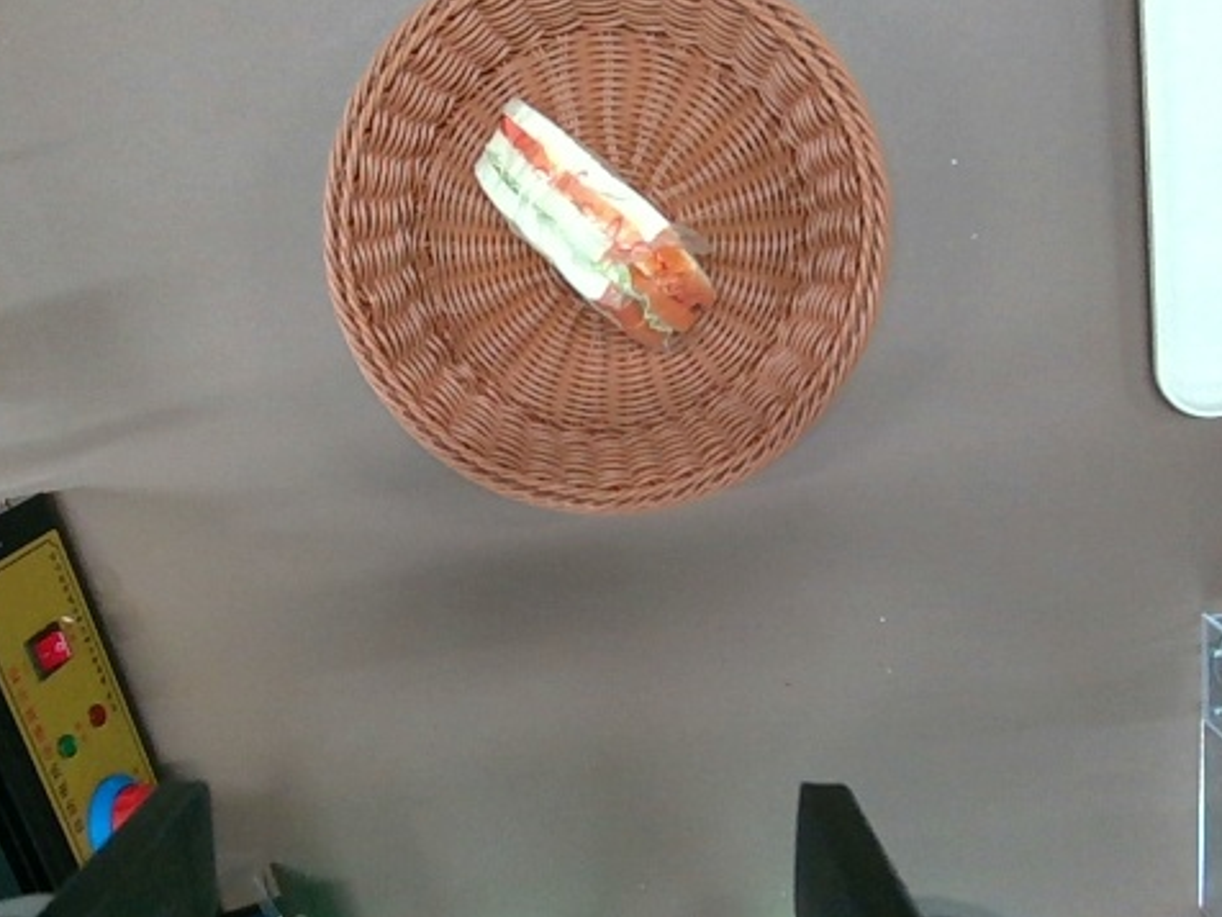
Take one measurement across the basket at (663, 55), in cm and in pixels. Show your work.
Real size ≈ 28.8 cm
Opposite edges: (327, 222), (886, 222)
Apparent size = 886 - 327 = 559 px
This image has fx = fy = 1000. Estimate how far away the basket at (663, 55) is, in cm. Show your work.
Distance = focal length · real size / apparent size = 1000 · 28.8 / 559 = 51.5 cm
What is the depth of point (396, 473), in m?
0.61
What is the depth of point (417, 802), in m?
0.68
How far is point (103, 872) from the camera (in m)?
0.12
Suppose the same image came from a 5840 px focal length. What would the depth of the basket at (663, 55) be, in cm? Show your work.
Distance = focal length · real size / apparent size = 5840 · 28.8 / 559 = 300.9 cm
